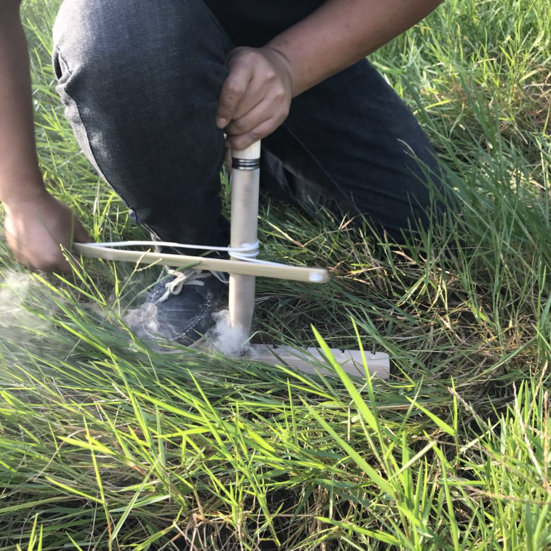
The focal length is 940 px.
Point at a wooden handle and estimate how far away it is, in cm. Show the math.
Location: (244, 231)
Endpoints: (241, 330), (249, 146)
Size in the image = sqrt((249 - 241)^2 + (330 - 146)^2) = 184 px
Real size: about 22.3 cm
Distance = focal length * real size / size in the image = 940 * 22.3 / 184 = 113.9 cm
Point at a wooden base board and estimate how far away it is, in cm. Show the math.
Location: (315, 354)
Endpoints: (254, 351), (389, 365)
Size in the image = sqrt((389 - 254)^2 + (365 - 351)^2) = 136 px
Real size: about 16.9 cm
Distance = focal length * real size / size in the image = 940 * 16.9 / 136 = 116.8 cm
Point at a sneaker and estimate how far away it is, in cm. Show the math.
Location: (179, 308)
Endpoints: (138, 335), (222, 277)
Size in the image = sqrt((222 - 138)^2 + (335 - 277)^2) = 102 px
Real size: about 13.6 cm
Distance = focal length * real size / size in the image = 940 * 13.6 / 102 = 125.3 cm
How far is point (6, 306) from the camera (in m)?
1.203
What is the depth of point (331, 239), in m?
1.357
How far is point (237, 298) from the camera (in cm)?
119.4
